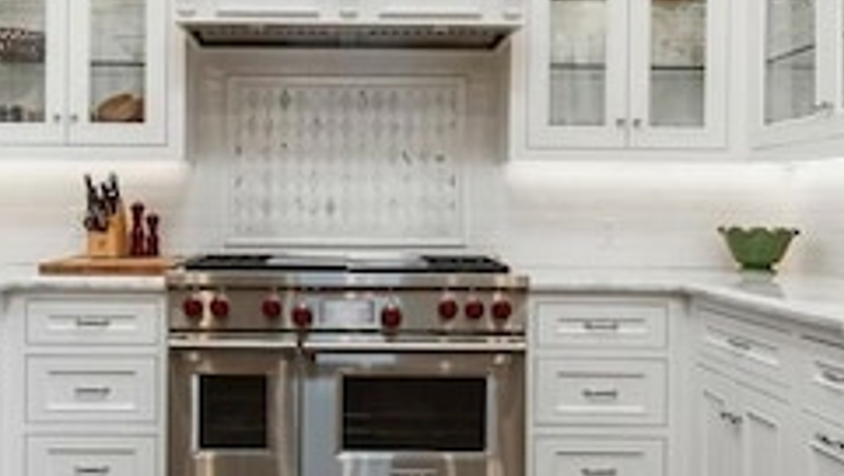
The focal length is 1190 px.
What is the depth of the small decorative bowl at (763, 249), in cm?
429.3
